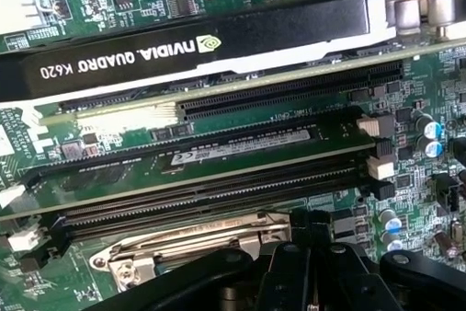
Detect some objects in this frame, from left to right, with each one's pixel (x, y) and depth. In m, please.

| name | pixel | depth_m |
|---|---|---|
| black PCIe slot | [33, 177] | 0.142 |
| black PCIe slot | [182, 196] | 0.159 |
| black PCIe slot | [313, 185] | 0.163 |
| black PCIe slot | [382, 74] | 0.144 |
| silver capacitor | [391, 222] | 0.169 |
| silver capacitor | [392, 242] | 0.172 |
| silver capacitor | [430, 148] | 0.157 |

